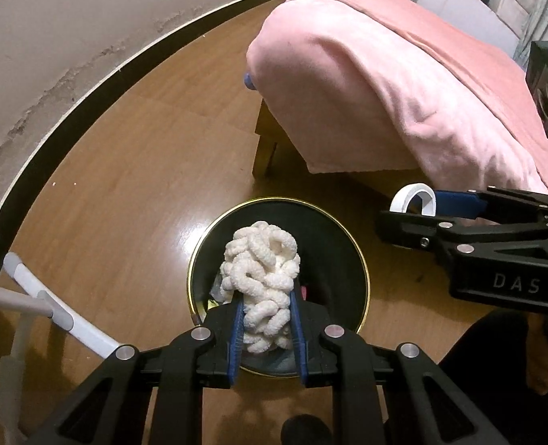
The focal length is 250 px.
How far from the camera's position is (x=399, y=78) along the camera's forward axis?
0.22 m

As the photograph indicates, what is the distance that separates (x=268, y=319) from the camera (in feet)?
0.35

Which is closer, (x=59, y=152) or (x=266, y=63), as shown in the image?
(x=266, y=63)

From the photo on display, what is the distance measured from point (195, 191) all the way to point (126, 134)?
0.962 ft

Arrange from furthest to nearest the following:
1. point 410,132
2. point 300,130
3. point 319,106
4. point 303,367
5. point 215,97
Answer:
point 215,97 → point 300,130 → point 319,106 → point 410,132 → point 303,367

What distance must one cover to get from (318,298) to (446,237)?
13.86 inches

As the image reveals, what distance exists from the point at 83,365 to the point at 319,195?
703 millimetres

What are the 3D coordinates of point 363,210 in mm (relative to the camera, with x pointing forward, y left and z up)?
(644, -243, 34)

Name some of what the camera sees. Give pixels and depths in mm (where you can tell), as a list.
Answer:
- pink blanket [404,84]: 225 mm
- wooden floor [142,164]: 554 mm
- black baseboard [62,124]: 450 mm
- stained wall [20,63]
- wooden bed [267,141]: 500 mm

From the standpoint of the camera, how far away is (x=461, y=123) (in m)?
0.24

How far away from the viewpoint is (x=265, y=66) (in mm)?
244

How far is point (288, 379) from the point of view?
443 millimetres

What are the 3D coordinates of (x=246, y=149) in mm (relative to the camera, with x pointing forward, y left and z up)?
(641, 73, 197)

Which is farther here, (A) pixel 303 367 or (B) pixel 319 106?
(B) pixel 319 106

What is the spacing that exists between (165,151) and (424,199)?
1.994 ft

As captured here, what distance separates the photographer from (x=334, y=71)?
227 millimetres

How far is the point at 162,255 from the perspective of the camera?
0.48 meters

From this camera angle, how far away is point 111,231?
0.47 meters
